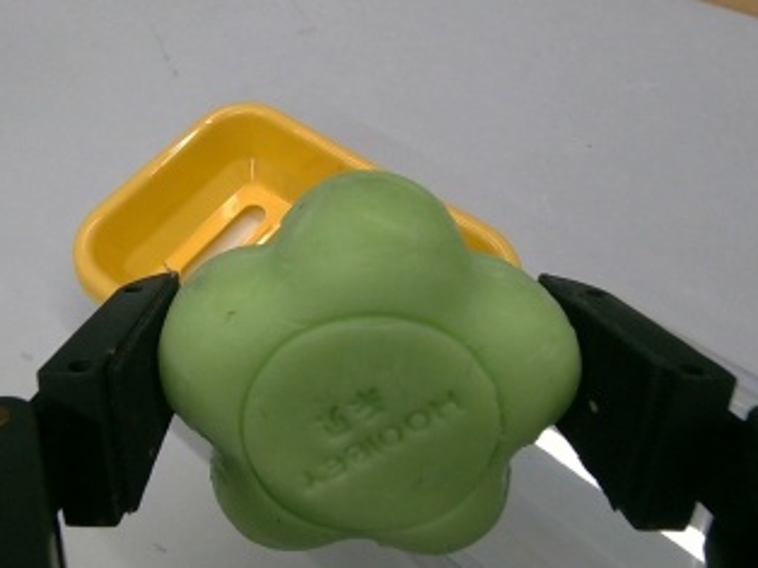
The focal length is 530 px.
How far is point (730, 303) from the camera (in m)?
0.184
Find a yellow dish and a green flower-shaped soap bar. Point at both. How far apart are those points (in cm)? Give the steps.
Yellow dish: at (206, 199), depth ≈ 20.4 cm
Green flower-shaped soap bar: at (370, 354), depth ≈ 6.6 cm
Gap across the image ≈ 6.4 cm
Depth gap = 20.4 - 6.6 = 13.8 cm
Total distance = sqrt(gap across the image^2 + depth gap^2) = sqrt(6.4^2 + 13.8^2) = 15.2 cm
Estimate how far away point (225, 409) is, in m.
0.070
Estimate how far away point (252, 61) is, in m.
0.263
